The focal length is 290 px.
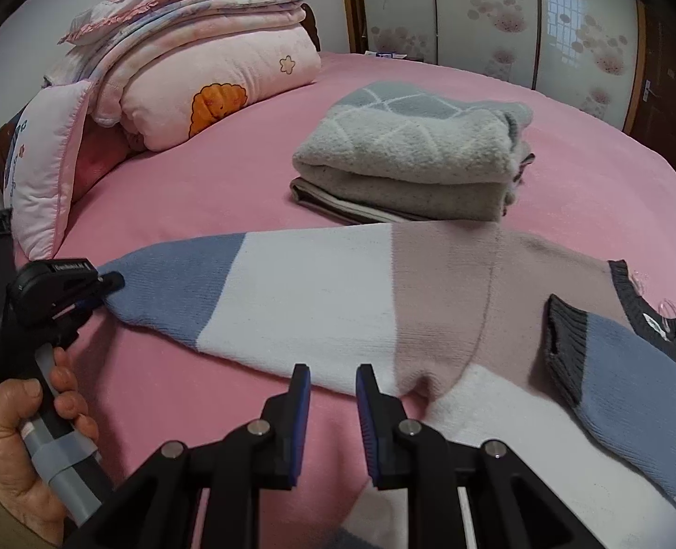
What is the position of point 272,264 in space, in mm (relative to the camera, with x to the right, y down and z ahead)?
(-56, -9, 243)

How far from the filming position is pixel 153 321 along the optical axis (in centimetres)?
21.1

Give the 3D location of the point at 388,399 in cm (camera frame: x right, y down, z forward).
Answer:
(1.8, 4.3, 9.1)

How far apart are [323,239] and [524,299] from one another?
17.9 cm

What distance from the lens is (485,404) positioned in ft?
0.46

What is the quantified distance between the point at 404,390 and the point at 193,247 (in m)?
0.24

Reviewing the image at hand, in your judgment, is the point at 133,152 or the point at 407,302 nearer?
the point at 407,302

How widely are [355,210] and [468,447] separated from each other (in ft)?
0.79

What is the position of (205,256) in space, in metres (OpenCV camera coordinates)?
(-0.129, -0.019, 0.260)

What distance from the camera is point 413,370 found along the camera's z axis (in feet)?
0.53

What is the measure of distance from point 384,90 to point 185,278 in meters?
0.32

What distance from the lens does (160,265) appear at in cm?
25.5

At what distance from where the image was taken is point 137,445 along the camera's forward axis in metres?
0.15

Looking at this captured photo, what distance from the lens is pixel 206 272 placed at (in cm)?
24.5

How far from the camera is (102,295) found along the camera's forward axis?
192 mm

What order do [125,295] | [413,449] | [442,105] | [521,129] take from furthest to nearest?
[442,105], [125,295], [521,129], [413,449]

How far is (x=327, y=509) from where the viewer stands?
0.12m

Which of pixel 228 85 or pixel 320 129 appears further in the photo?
pixel 228 85

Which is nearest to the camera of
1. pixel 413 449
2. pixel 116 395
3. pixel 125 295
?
pixel 413 449

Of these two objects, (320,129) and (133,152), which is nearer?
(320,129)

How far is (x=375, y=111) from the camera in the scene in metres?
0.27

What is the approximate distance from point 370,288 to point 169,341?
0.568 feet

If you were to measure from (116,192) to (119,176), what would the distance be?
0.302 ft
